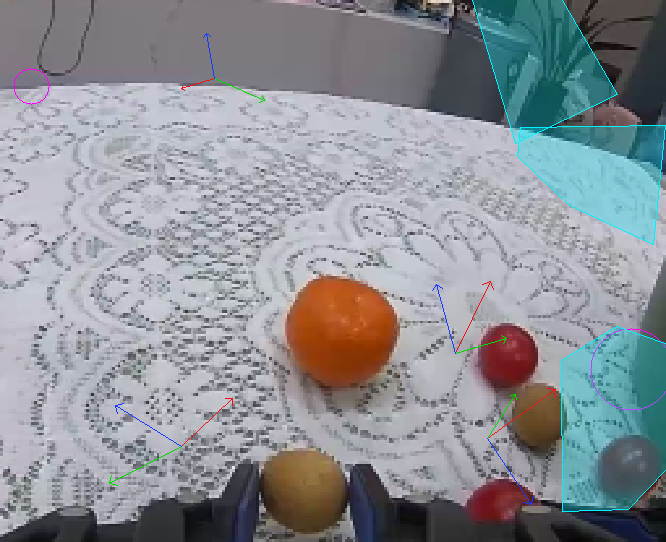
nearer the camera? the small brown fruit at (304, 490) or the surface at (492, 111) The small brown fruit at (304, 490).
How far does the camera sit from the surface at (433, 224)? 0.359 metres.
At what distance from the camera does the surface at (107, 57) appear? 1.433 metres.
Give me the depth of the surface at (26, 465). 0.164 metres.
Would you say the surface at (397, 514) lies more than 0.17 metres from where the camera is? No.
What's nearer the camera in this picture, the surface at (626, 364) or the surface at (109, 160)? The surface at (626, 364).
